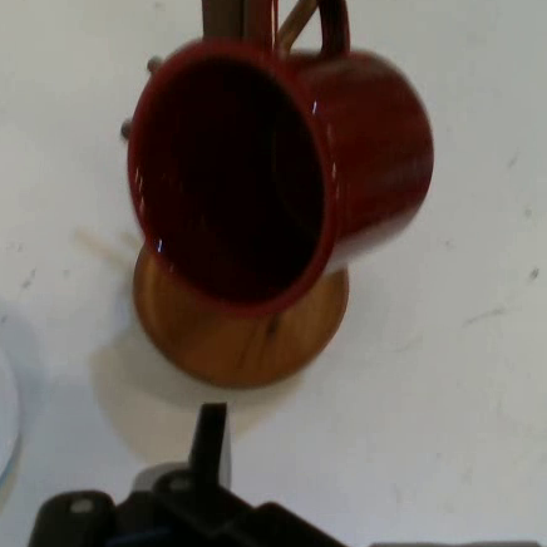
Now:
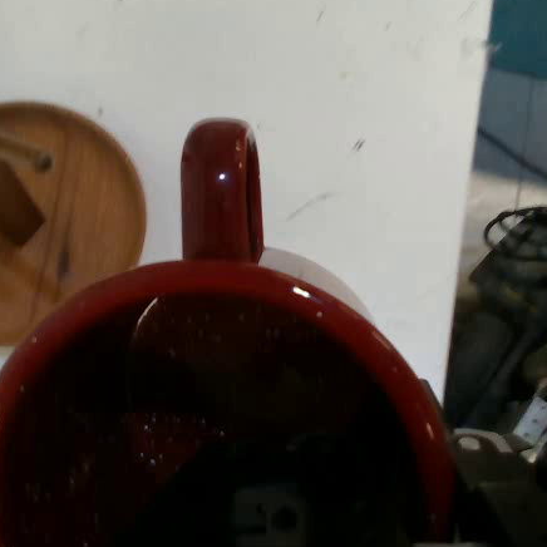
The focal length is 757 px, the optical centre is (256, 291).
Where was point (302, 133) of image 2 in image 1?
[484, 257]
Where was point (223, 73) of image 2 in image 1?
hidden
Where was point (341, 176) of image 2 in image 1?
[515, 298]
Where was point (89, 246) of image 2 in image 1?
[293, 316]
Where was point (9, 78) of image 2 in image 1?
hidden
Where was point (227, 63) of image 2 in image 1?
hidden
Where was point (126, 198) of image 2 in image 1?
[329, 283]
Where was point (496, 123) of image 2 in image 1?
out of view
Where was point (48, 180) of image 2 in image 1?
hidden
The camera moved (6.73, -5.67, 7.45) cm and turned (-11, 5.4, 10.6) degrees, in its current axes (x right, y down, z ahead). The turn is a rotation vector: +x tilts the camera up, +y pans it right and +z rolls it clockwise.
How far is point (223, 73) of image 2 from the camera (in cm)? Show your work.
In image 1: hidden, so can't triangulate
Depth ≈ 48.7 cm
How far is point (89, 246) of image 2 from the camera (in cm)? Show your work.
In image 1: (293, 316)
Lens distortion: small
Corrected for the turn = (293, 316) rotated by (11, -5.4, -10.6) degrees = (212, 170)
Parallax in x = 212 - 89 = 123 px
Pixels from centre = 212 - 256 = -44 px
Depth = (focal length × move right - pixels from centre × move ahead) / parallax = (757 × 6.73 - (-44) × 7.45) / 123 = (5094.61 - (-327.8)) / 123 = 5422.41 / 123 = 44.1 cm
